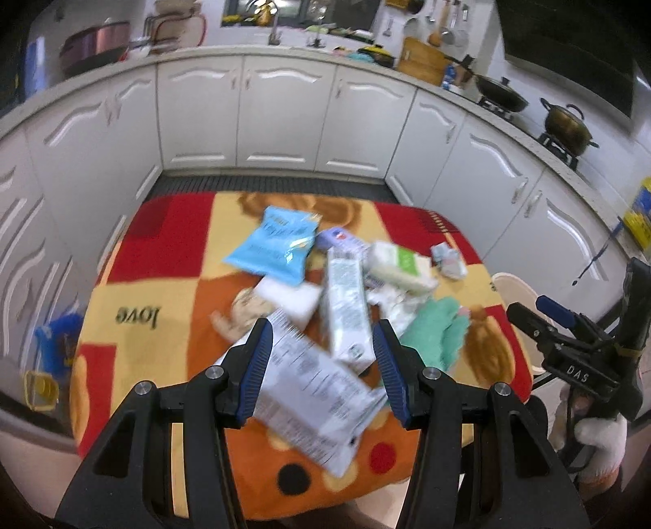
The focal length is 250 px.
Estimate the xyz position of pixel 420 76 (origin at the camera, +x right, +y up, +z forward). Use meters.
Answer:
(0.620, 1.198, 1.156)

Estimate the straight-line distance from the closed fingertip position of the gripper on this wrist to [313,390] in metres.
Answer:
0.054

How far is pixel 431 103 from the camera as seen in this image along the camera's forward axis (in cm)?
97.6

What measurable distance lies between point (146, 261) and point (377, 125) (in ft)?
4.473

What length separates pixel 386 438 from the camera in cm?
17.8

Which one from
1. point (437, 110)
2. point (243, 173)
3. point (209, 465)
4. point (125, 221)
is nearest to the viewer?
point (209, 465)

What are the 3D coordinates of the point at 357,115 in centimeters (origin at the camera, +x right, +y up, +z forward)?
(18.9, 81.3, 117.1)

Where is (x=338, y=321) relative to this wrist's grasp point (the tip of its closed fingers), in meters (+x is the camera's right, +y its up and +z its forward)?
(0.013, -0.010, 0.069)

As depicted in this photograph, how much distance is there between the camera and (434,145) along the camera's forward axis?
1.013m

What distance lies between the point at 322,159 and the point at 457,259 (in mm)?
1218

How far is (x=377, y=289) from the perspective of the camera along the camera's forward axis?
0.247m

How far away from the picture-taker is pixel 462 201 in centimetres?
89.1

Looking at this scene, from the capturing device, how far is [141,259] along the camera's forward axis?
252 millimetres

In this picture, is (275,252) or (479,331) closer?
(275,252)

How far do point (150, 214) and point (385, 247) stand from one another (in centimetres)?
33.3

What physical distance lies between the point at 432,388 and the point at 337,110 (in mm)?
1370

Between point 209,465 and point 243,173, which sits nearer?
point 209,465

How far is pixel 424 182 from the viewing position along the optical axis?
1.132 meters

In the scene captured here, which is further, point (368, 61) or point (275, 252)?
point (368, 61)

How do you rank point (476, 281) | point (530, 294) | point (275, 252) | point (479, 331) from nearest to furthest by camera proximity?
1. point (275, 252)
2. point (479, 331)
3. point (476, 281)
4. point (530, 294)

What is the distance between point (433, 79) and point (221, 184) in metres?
1.474

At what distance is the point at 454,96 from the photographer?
79.0 centimetres

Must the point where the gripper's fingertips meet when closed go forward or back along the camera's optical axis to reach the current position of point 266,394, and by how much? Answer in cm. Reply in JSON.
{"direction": "forward", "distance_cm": 2.9}

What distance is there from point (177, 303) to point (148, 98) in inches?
46.90

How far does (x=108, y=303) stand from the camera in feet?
0.665

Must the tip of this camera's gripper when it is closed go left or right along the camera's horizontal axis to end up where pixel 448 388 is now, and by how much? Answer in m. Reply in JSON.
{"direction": "right", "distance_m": 0.041}

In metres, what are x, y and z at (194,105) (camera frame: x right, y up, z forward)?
(-0.643, 0.812, 0.949)
